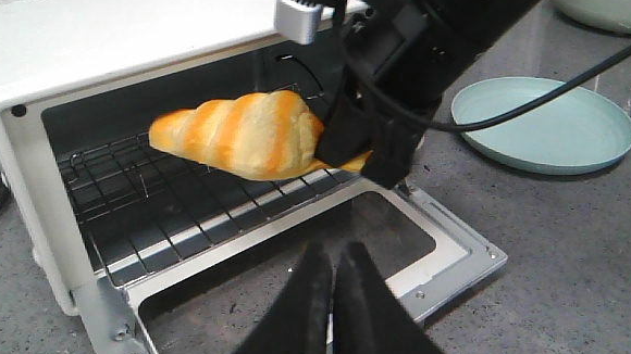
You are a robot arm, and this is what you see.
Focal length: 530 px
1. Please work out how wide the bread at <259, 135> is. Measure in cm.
approx. 5.2 centimeters
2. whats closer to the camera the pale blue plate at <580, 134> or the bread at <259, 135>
the bread
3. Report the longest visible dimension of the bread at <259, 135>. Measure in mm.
approx. 117 millimeters
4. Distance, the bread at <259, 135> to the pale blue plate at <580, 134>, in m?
approx. 0.434 meters
